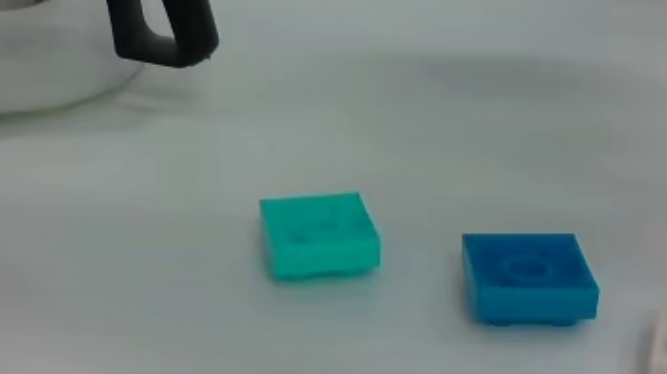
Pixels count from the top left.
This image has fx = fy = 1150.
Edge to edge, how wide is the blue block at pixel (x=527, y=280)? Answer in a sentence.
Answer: That'd be about 33 millimeters.
